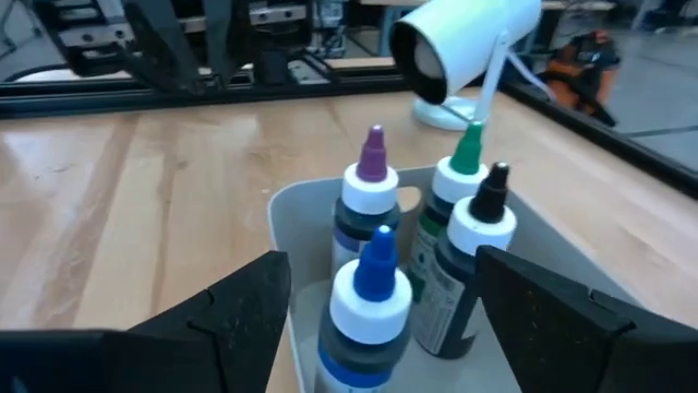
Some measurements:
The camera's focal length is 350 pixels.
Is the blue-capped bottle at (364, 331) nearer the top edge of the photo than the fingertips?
No.
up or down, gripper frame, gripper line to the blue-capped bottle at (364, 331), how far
Nudge it 27 mm down.
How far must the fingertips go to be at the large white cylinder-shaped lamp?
Approximately 342 mm.
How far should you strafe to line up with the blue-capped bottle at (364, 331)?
It comes to 6 mm left.
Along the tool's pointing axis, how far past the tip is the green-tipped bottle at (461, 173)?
Approximately 75 mm.
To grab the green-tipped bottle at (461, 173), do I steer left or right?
Looks like right.
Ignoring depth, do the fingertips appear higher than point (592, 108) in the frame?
No.
